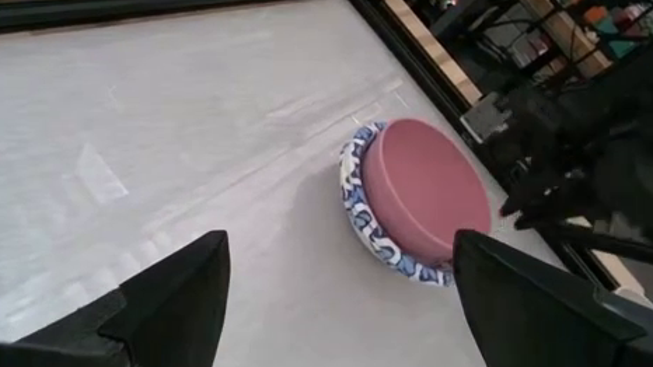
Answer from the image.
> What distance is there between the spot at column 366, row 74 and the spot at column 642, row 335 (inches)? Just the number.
25.4
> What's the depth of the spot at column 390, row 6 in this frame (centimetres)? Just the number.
83.3
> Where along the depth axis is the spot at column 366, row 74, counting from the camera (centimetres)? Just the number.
68.1
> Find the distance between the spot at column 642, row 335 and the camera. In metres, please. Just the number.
0.062
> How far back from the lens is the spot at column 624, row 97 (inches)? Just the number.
15.7
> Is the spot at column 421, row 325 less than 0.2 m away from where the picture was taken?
No.
